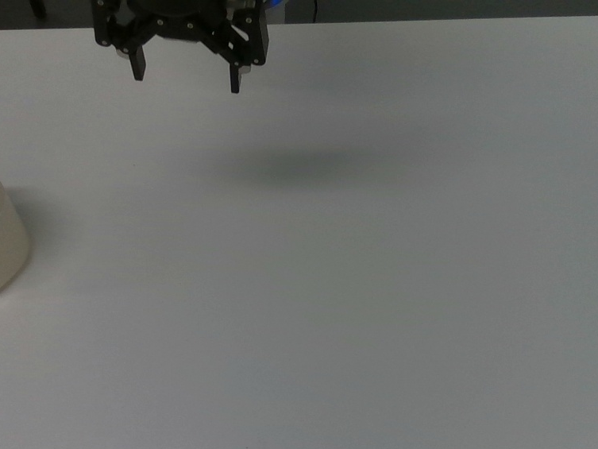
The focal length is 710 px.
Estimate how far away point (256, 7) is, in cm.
59.2
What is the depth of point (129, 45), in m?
0.633
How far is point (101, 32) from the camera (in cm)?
62.3
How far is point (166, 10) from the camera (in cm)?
55.6
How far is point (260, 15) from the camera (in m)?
0.606
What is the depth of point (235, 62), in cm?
63.5
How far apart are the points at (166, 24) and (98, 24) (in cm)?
6.2
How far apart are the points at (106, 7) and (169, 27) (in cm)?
5.3
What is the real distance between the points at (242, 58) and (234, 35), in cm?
2.1
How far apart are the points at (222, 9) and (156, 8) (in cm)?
6.1
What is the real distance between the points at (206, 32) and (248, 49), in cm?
4.0
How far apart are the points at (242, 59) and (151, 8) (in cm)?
10.4
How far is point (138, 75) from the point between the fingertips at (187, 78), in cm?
4.6
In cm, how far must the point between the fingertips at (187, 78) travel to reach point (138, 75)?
4.6
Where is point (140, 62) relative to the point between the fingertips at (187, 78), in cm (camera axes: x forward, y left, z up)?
-1.5, 4.3, 1.0
